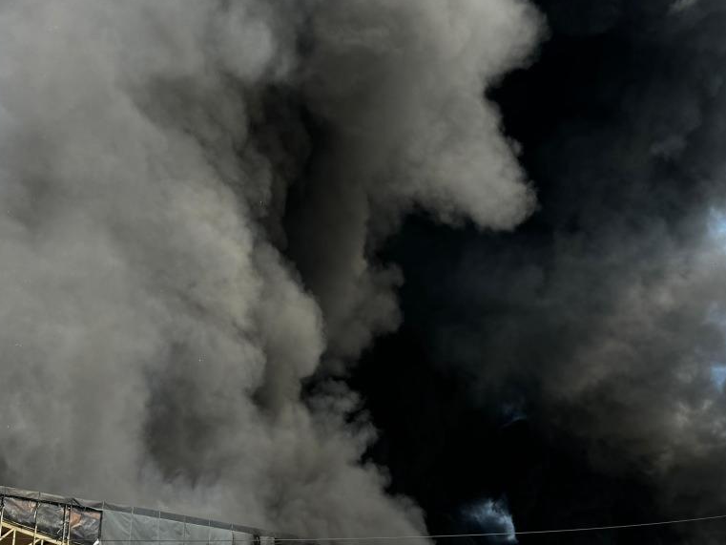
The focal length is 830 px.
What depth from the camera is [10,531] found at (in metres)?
19.6

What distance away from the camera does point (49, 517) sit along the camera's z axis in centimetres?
2060

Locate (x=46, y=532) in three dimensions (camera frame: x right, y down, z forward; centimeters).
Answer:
(-785, 645, 2048)

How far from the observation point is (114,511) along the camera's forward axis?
72.0 feet

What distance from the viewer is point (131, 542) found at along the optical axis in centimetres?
2192

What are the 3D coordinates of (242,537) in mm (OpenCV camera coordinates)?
(-3616, 7997, 24884)

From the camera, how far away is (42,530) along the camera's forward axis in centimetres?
2043

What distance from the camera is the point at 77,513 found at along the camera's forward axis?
21.2m

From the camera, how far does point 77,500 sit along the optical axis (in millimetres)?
21460

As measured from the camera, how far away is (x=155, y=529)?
2272cm

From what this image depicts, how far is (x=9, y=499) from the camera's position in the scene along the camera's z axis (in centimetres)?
1979
